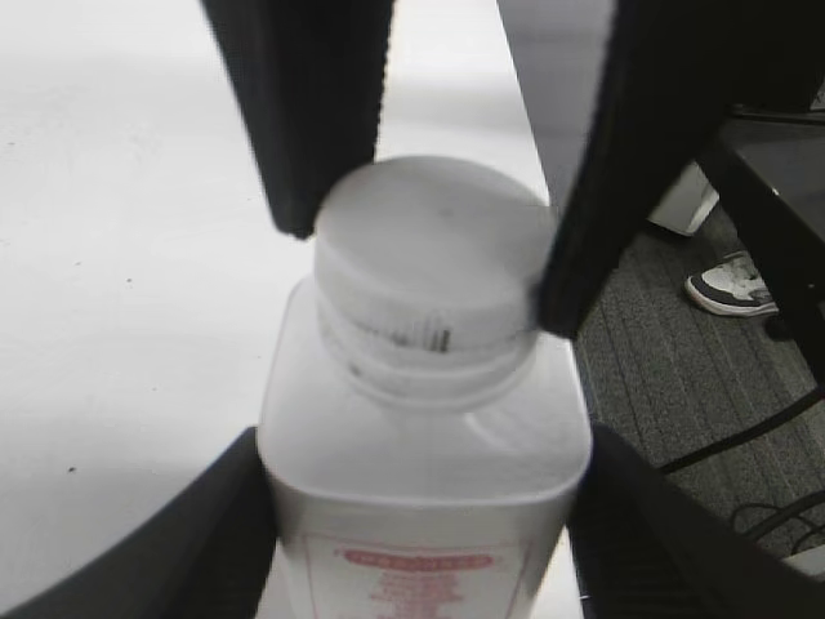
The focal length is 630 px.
**Question:** Determine the physical width of the cap. A rough figure will do.
**Answer:** 34 millimeters

**Question:** Give me the range from the camera to the shoe. A rough figure will do.
**Answer:** 1215 millimeters

